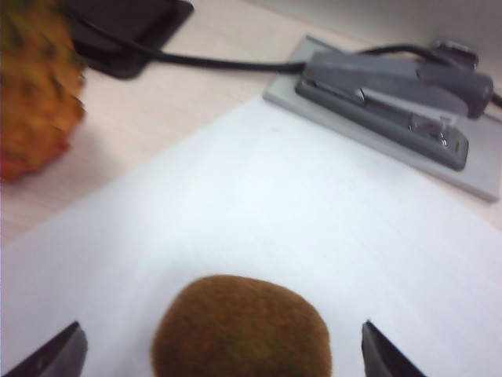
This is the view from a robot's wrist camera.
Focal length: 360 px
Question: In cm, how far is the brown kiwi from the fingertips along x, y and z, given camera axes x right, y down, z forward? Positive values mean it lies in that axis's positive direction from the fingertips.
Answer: (0.4, 1.3, 2.8)

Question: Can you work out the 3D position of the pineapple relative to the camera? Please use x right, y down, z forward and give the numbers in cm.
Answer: (-9.9, -3.7, 15.9)

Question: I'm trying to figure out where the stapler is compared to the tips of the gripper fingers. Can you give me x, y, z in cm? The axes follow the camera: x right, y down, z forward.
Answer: (10.6, -9.6, 15.7)

